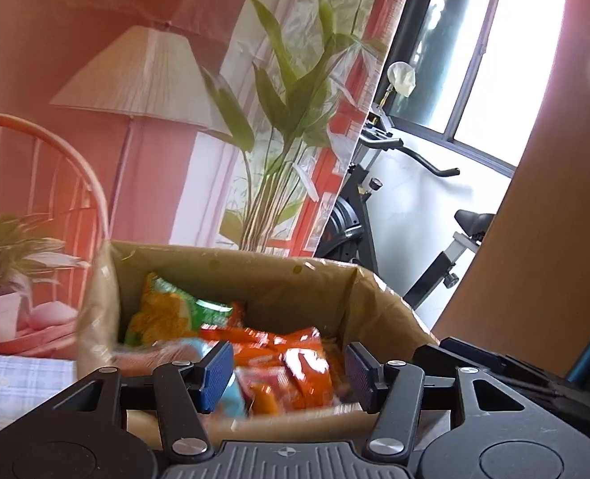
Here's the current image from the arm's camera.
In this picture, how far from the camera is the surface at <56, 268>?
38.5 centimeters
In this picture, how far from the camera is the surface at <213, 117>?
45.8 centimeters
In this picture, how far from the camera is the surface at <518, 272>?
51.8 centimeters
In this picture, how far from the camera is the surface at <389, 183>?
149.4 centimeters
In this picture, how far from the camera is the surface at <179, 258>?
29.9 centimeters
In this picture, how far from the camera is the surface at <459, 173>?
120.0 centimeters
